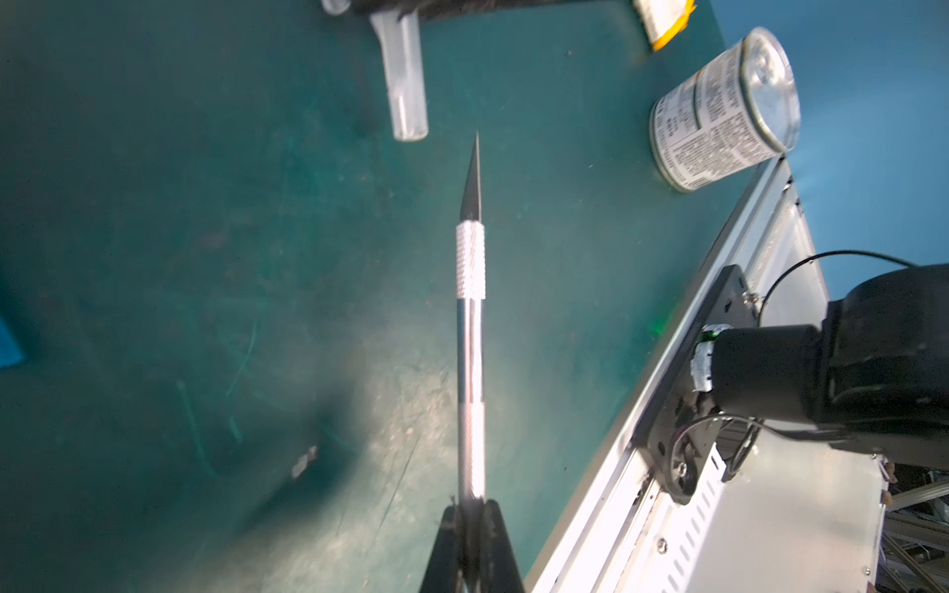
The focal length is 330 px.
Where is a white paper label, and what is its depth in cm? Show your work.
Position in the image: (710, 143)
Edges: (690, 78), (730, 173)
Span in the image = √((730 − 690)² + (173 − 78)²) = 103 px
Actual span ≈ 6.7 cm
Depth = focal length × actual span / span in the image = 330 × 6.7 / 103 = 21.5 cm
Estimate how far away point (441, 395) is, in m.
0.15
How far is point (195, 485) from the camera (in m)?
0.11
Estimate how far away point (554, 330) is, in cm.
19.1
